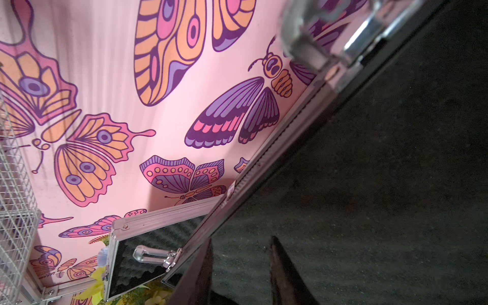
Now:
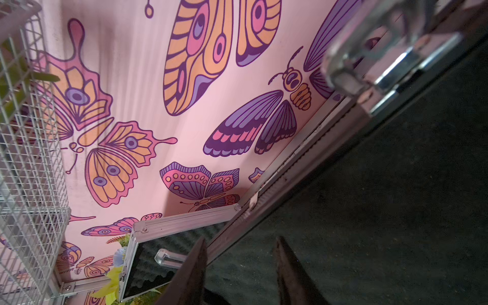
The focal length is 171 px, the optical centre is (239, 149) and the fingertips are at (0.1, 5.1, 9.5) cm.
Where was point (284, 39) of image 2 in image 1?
[262, 22]
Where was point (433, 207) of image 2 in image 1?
[401, 184]
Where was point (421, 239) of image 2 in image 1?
[391, 216]
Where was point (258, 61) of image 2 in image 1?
[236, 45]
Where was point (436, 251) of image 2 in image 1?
[404, 227]
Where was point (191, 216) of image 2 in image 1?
[175, 210]
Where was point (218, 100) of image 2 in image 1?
[196, 89]
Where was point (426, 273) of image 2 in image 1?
[396, 248]
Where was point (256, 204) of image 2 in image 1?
[232, 193]
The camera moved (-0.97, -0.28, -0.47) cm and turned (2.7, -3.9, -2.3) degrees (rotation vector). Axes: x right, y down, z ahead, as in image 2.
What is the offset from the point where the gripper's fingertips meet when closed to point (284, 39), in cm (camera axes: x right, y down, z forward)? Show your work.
In image 1: (262, 22)
Lens distortion: small
With the camera's turn undone = (262, 22) rotated by (-2.7, 3.9, 2.3) degrees = (278, 34)
Disparity in x = 278 - 284 = -6 px, too small to triangulate
Depth: about 21.7 cm
Right of the camera: about 5.7 cm
Down from the camera: about -13.0 cm
Offset = (right, down, depth) - fingertips = (5.7, -13.0, 21.7) - (0.1, 5.1, 9.5) = (5.6, -18.1, 12.2) cm
Between the fingers? no
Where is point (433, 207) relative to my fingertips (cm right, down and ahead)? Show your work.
In image 1: (401, 184)
Lens distortion: small
With the camera's turn undone = (401, 184) rotated by (-2.7, 3.9, 2.3) degrees = (425, 203)
Disparity in x = 425 - 433 = -8 px, too small to triangulate
Depth: about 8.1 cm
Right of the camera: about 9.2 cm
Down from the camera: about 2.6 cm
Offset = (right, down, depth) - fingertips = (9.2, 2.6, 8.1) - (0.1, 5.1, 9.5) = (9.1, -2.5, -1.4) cm
Between the fingers? no
